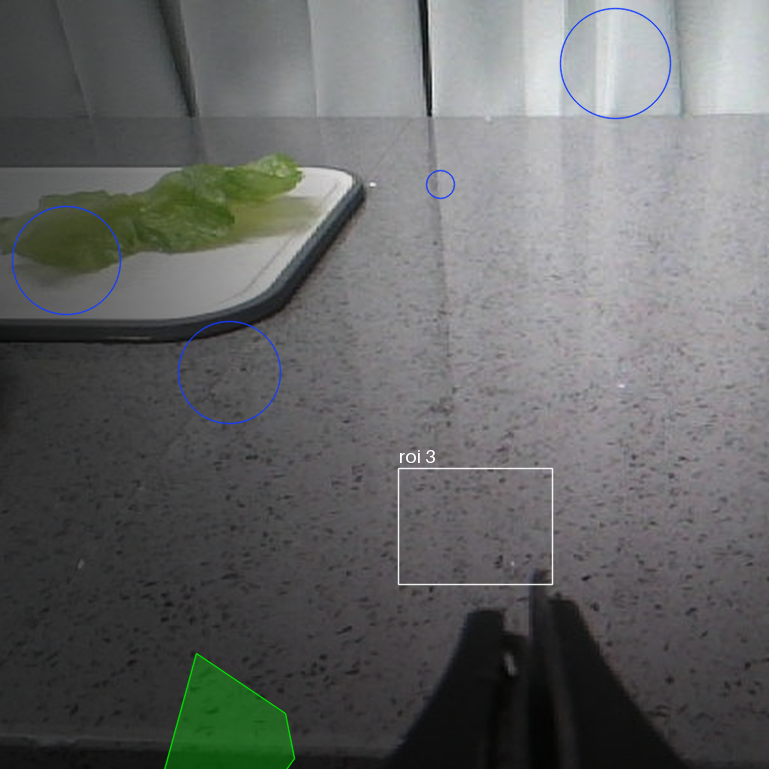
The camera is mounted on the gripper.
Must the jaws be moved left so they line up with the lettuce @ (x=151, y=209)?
yes
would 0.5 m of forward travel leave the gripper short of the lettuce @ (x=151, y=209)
no
